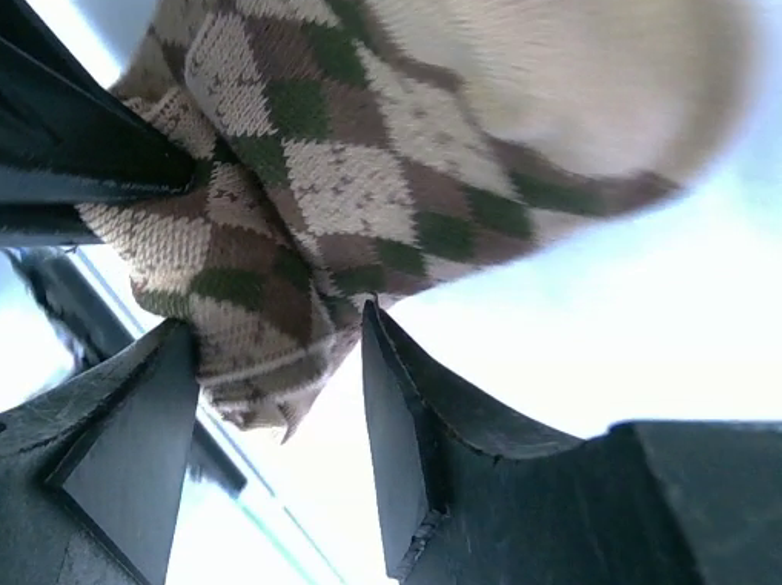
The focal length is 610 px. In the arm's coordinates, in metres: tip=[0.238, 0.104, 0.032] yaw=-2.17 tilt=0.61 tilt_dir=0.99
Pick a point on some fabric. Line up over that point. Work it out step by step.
Fabric: pixel (418, 79)
Spot straight below the gripper: (281, 319)
Error right in the image ≈ 0.017 m
Error up in the image ≈ 0.066 m
Image right, in the arm's axes = (cos(yaw), sin(yaw)) = (cos(-2.17), sin(-2.17)) = (-0.564, -0.826)
Image up, in the arm's axes = (-sin(yaw), cos(yaw)) = (0.826, -0.564)
Move = error right × image right + error up × image up = 0.017 × (-0.564, -0.826) + 0.066 × (0.826, -0.564) = (0.045, -0.051) m
New position = tip + move = (0.238, 0.104) + (0.045, -0.051) = (0.283, 0.053) m
Length of the move = √(0.045² + (-0.051)²) = 0.068 m
Lined up to begin with (within 0.02 m)? 0.068 ≥ 0.02, so no
